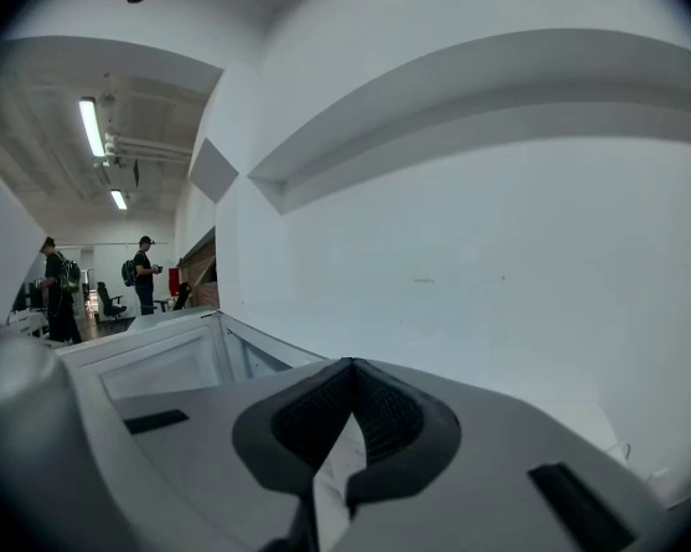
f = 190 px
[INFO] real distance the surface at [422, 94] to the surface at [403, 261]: 41.8 cm.
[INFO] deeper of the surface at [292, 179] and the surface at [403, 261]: The surface at [292, 179].
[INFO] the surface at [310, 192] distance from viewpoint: 64.9 cm.
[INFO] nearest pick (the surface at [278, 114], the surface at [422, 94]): The surface at [422, 94].
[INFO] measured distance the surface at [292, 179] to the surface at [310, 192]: 15.5 cm.
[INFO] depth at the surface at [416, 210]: 41.8 cm.
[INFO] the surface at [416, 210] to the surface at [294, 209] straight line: 49.3 cm.
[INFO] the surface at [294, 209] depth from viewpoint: 71.5 cm.
